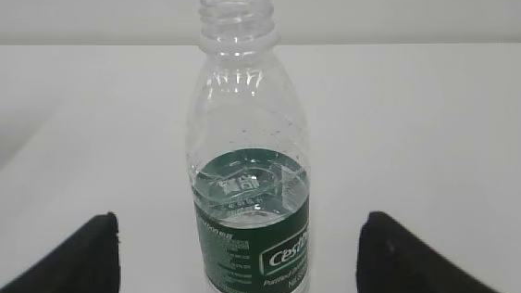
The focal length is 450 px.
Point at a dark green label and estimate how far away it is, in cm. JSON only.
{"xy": [256, 265], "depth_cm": 21.6}
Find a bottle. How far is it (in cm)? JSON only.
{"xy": [246, 138], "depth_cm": 20.0}
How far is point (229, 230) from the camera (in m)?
0.205
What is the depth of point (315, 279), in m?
0.271
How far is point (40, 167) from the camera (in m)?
0.380
